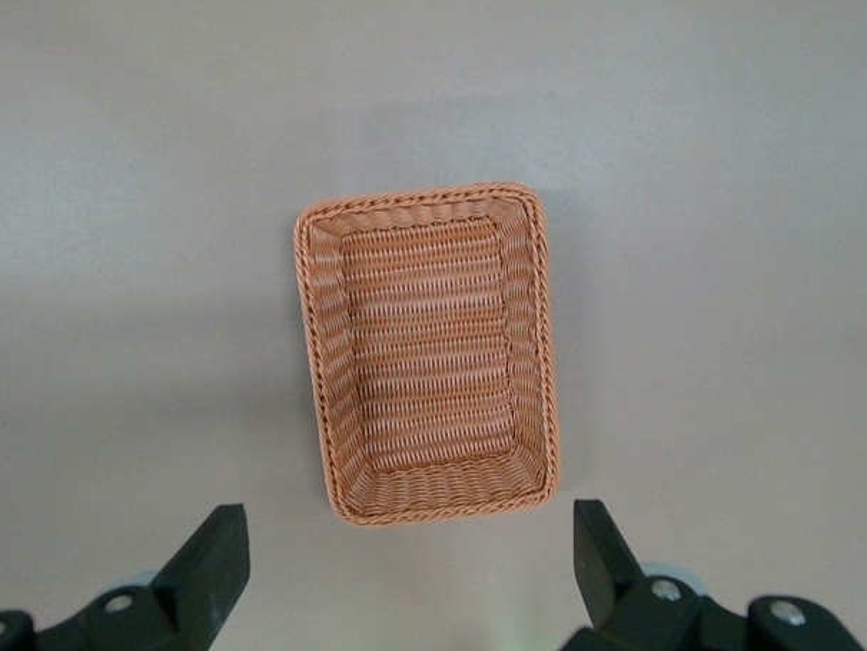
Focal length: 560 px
How far ahead of your fingertips is the basket near (424, 282), counting only the way the gripper faces?
1: 17.6 inches
2: 9.1 inches
Answer:
1
Is the arm lined up on the basket near (424, 282), give or take 0.7 inches?
1: Yes
2: No
Answer:
2
